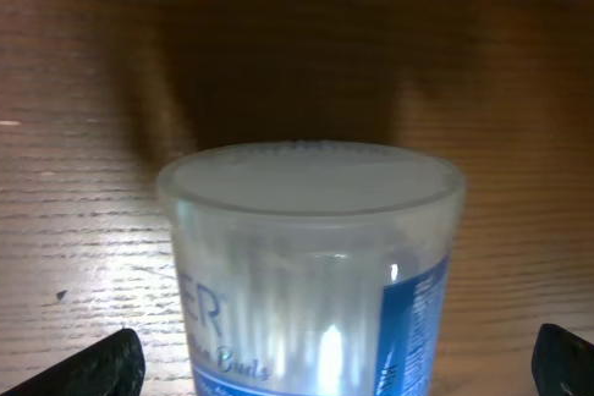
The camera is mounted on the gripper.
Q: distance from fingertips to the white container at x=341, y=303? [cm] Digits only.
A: 1.6
